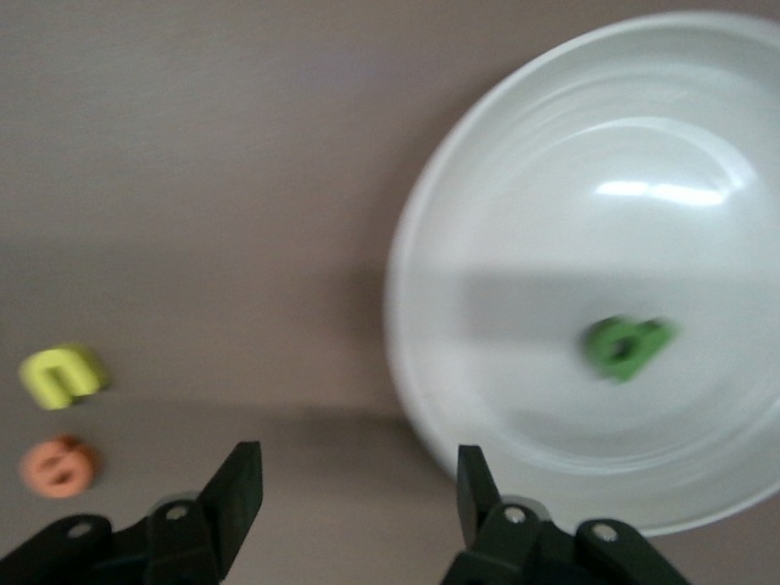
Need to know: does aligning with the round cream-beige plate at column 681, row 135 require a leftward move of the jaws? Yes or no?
no
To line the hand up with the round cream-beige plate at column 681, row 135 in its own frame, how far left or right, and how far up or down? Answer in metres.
0.123 to the right, 0.118 up
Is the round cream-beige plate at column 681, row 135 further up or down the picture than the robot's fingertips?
up
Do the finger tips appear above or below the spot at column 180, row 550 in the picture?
above
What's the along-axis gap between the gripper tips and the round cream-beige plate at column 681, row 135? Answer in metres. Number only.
0.030
